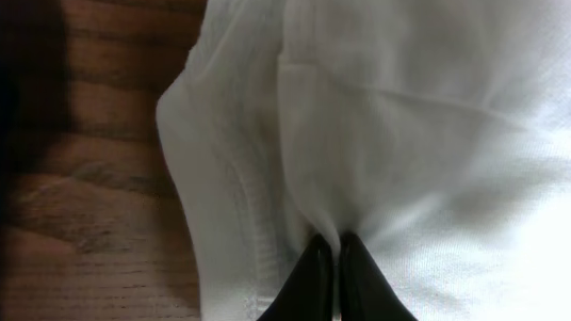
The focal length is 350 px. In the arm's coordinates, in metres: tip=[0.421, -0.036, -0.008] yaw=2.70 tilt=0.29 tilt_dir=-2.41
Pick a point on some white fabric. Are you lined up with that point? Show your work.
White fabric: pixel (420, 93)
Where the gripper would land: (332, 248)
Gap right in the picture ≈ 0.022 m
Gap up in the picture ≈ 0.044 m
Picture right, in the arm's axes = (cos(yaw), sin(yaw)) = (cos(2.70), sin(2.70)) = (-0.904, 0.427)
Picture up, in the arm's axes = (-sin(yaw), cos(yaw)) = (-0.427, -0.904)
Move = gap right × picture right + gap up × picture up = 0.022 × (-0.904, 0.427) + 0.044 × (-0.427, -0.904) = (-0.039, -0.030) m
Target = tip + move = (0.421, -0.036) + (-0.039, -0.030) = (0.382, -0.066) m
Length of the move = √((-0.039)² + (-0.030)²) = 0.049 m
Lined up (within 0.02 m)? 0.049 ≥ 0.02, so no
